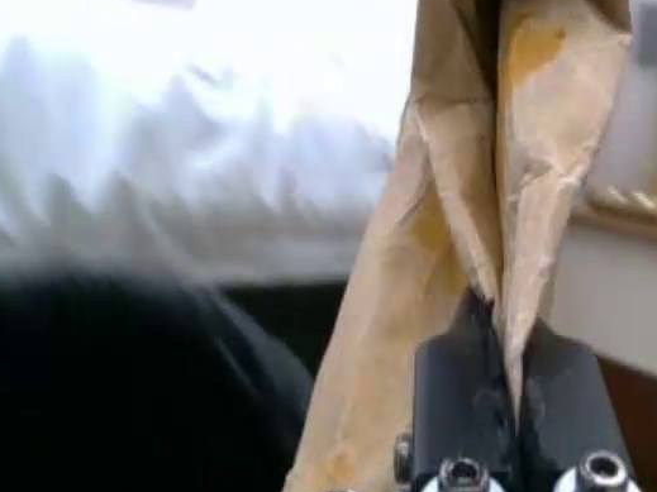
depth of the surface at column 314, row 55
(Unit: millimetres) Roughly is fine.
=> In this image, the depth of the surface at column 314, row 55 is roughly 918 millimetres.
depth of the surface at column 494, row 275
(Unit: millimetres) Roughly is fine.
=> In this image, the depth of the surface at column 494, row 275 is roughly 131 millimetres.
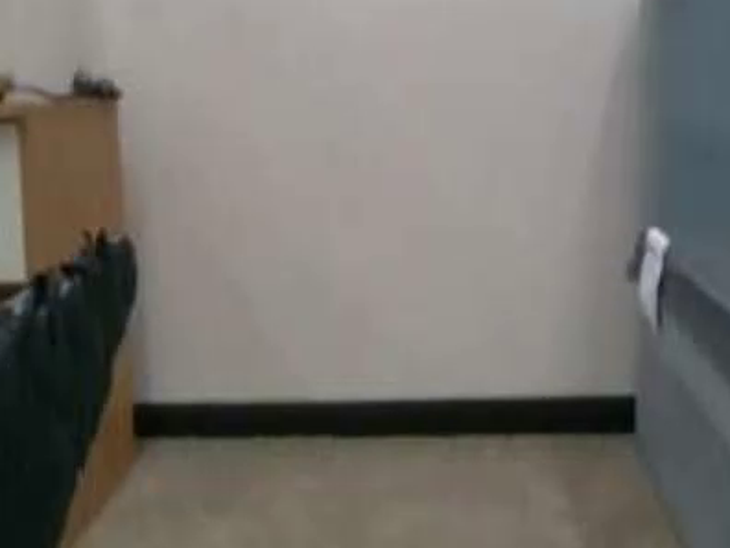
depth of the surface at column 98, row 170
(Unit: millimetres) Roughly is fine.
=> In this image, the depth of the surface at column 98, row 170 is roughly 1343 millimetres.
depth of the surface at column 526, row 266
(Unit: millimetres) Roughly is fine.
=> In this image, the depth of the surface at column 526, row 266 is roughly 1484 millimetres.
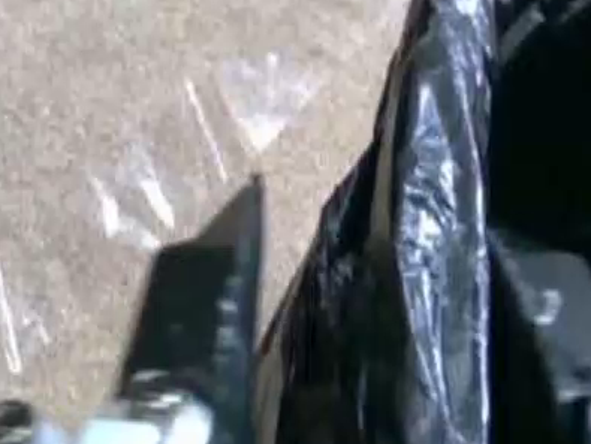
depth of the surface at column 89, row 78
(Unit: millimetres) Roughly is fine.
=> In this image, the depth of the surface at column 89, row 78 is roughly 417 millimetres.
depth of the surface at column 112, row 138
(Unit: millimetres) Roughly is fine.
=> In this image, the depth of the surface at column 112, row 138 is roughly 409 millimetres.
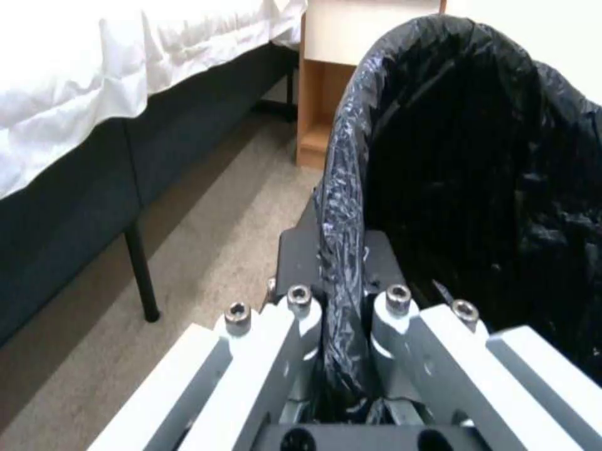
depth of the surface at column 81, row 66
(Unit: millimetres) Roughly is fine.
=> In this image, the depth of the surface at column 81, row 66 is roughly 302 millimetres.
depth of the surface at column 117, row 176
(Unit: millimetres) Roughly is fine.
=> In this image, the depth of the surface at column 117, row 176 is roughly 447 millimetres.
